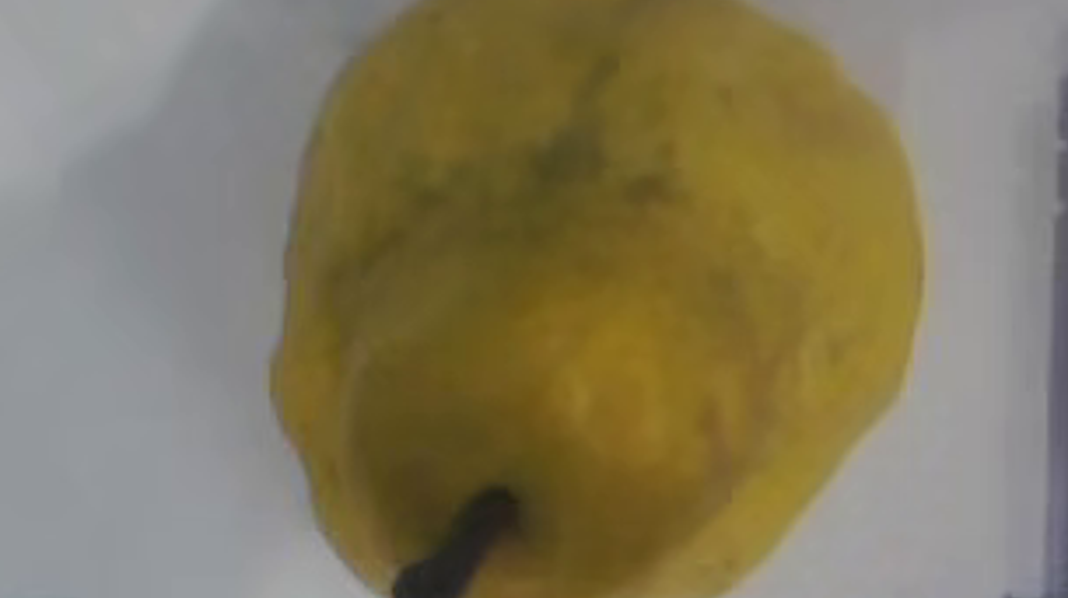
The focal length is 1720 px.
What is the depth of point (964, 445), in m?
0.218
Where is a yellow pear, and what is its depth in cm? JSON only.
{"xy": [604, 309], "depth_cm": 13.7}
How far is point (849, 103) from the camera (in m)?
0.174
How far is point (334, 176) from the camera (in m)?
0.169
